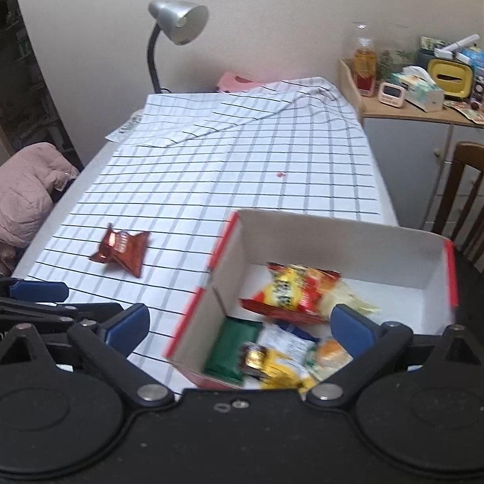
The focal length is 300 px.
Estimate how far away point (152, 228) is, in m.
0.555
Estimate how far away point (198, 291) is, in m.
0.313
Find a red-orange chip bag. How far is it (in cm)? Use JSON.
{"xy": [292, 296], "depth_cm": 33.8}
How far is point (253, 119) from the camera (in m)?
0.804
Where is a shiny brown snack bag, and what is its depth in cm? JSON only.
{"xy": [122, 248], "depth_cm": 46.9}
